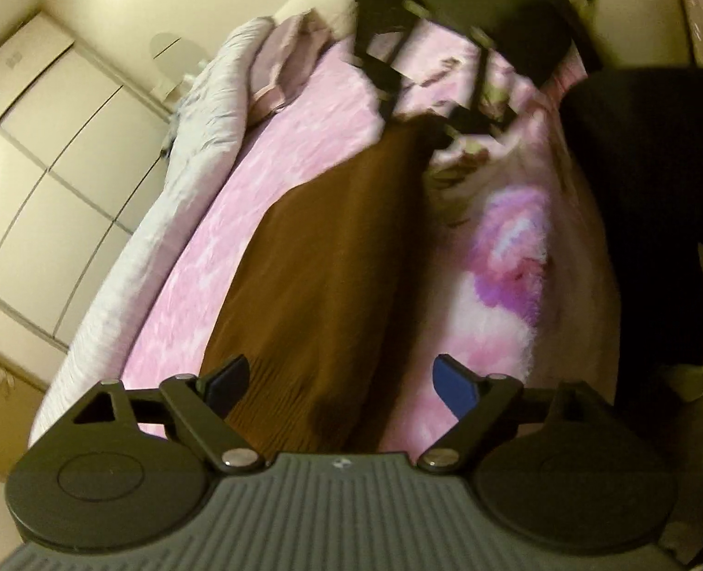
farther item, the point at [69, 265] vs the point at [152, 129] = the point at [152, 129]
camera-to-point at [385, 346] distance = 0.20 meters
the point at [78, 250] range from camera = 1.38 meters
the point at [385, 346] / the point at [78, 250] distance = 1.89 meters
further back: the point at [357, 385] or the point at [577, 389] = the point at [357, 385]
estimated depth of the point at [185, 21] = 1.21 meters
